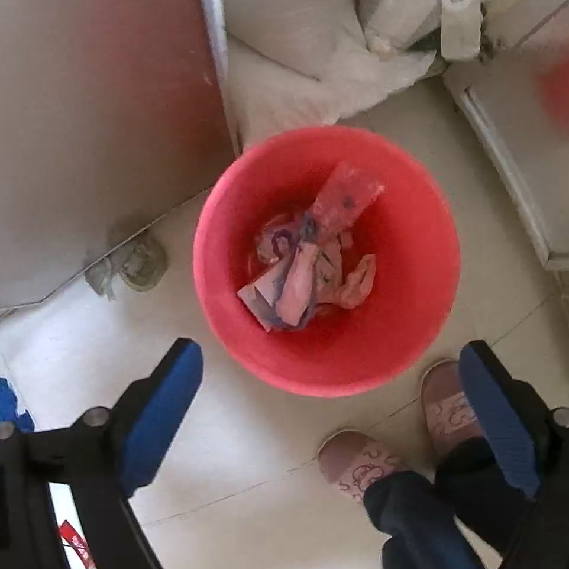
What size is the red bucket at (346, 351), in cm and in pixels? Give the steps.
Real size ~ 22.2 cm
Edge pixels: (245, 367), (406, 153)
Size in pixels = sqrt((406 - 245)**2 + (367 - 153)**2) = 268 px
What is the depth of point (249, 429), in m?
0.501
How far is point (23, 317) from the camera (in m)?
0.445
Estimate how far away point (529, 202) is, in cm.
51.0
